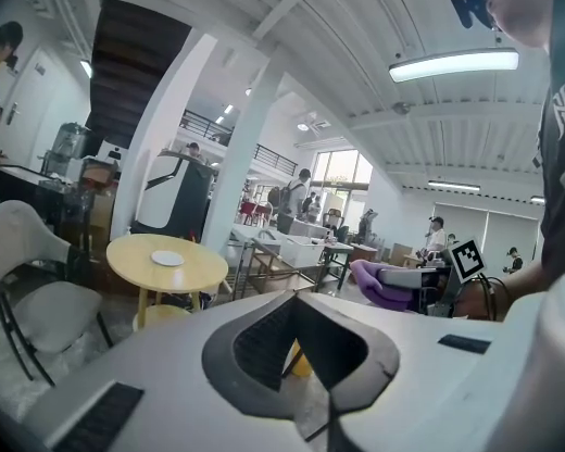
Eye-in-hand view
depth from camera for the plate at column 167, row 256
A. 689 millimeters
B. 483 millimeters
A
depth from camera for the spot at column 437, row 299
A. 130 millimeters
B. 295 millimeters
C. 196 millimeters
C
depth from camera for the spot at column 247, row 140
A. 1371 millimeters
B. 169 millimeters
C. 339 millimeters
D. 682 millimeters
A
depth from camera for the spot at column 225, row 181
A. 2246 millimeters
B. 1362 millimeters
B
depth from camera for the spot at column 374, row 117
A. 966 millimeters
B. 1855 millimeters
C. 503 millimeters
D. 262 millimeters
B
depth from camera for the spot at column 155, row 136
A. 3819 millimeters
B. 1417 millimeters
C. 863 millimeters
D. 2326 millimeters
B
